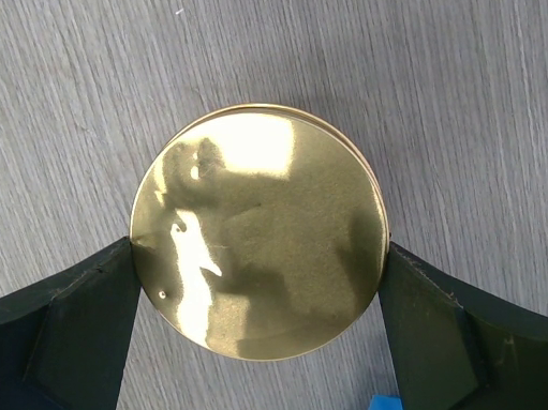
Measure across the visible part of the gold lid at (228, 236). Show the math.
Actual size ≈ 7.9 cm
Endpoints: (133, 251), (384, 213)
Size in the image = √((384 − 133)² + (251 − 213)²) = 254 px
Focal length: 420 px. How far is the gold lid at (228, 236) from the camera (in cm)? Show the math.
Distance from the camera = focal length × actual size ÷ size in the image = 420 × 7.9 ÷ 254 = 13.1 cm
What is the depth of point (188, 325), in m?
0.14
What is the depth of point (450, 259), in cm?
21.9
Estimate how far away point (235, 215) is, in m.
0.13
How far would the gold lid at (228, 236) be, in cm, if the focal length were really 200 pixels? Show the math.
Distance from the camera = focal length × actual size ÷ size in the image = 200 × 7.9 ÷ 254 = 6.2 cm
